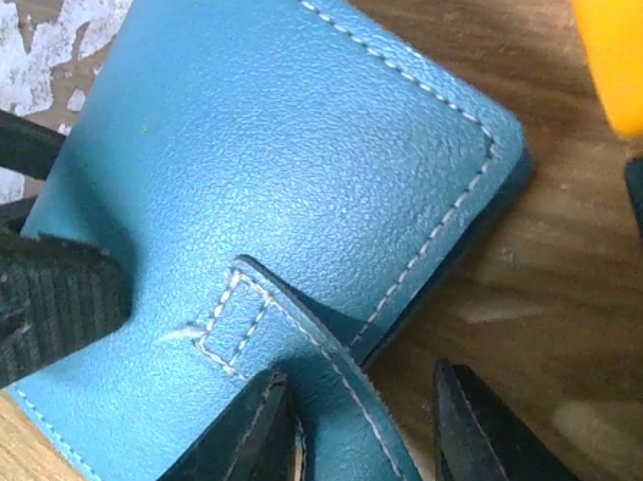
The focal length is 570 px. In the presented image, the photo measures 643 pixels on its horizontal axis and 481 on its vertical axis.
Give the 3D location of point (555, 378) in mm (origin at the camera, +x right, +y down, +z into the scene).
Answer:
(37, 22, 88)

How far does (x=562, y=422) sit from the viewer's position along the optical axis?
8.8 cm

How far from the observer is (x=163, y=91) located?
94 millimetres

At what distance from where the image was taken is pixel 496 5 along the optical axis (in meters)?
0.09

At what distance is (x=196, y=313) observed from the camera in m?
0.10

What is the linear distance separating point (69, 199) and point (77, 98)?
53mm

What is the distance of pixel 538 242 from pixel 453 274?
0.051 ft

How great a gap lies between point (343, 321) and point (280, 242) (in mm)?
16

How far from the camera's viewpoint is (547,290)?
0.289 feet

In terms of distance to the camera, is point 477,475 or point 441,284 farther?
point 441,284

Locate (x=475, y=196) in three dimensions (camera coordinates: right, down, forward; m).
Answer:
(0.021, -0.006, 0.075)

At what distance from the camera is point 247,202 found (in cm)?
8.9

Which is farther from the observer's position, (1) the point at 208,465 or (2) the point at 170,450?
(2) the point at 170,450

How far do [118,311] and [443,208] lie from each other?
0.06 meters

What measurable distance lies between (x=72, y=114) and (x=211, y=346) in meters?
0.09

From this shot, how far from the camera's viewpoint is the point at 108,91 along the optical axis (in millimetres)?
100

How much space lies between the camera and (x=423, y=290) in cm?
8.5

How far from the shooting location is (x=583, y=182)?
84 mm

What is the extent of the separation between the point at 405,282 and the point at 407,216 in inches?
0.40

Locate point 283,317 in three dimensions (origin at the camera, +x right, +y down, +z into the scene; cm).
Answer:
(-0.6, 1.2, 9.0)
